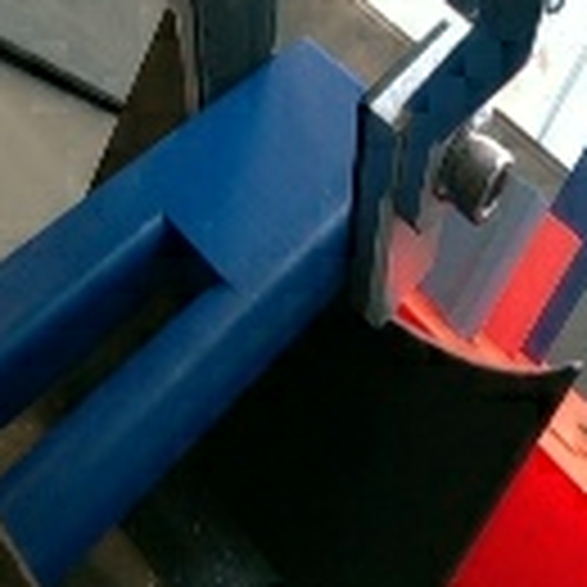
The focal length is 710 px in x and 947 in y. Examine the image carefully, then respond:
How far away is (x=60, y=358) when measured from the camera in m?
0.116

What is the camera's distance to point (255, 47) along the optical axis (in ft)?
0.490

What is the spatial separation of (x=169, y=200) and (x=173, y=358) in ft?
0.087

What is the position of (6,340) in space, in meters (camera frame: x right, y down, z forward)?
(-0.044, 0.006, 0.108)

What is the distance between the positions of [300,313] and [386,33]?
1.804ft

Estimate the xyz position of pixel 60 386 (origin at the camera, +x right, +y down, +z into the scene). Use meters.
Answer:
(-0.052, 0.016, 0.156)

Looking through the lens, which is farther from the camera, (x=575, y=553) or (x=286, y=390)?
(x=575, y=553)

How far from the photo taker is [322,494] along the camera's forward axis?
156 mm

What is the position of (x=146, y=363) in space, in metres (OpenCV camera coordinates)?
(-0.023, 0.008, 0.110)

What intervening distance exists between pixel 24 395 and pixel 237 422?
62 mm

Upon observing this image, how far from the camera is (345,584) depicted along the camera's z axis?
15.3 centimetres

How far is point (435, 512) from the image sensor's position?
0.145 metres

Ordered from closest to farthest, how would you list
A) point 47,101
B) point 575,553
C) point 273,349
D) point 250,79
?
point 273,349, point 250,79, point 575,553, point 47,101

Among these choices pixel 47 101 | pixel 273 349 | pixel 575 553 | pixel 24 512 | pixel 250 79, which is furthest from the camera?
pixel 47 101

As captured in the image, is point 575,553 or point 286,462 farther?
point 575,553

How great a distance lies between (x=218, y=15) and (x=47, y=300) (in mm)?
55

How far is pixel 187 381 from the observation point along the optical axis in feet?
0.362

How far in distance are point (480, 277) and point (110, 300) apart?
180mm

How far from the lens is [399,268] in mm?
128

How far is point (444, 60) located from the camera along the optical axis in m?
0.109

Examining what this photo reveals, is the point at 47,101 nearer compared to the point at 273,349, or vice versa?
the point at 273,349

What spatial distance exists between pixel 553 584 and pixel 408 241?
0.128m

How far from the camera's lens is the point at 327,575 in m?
0.155
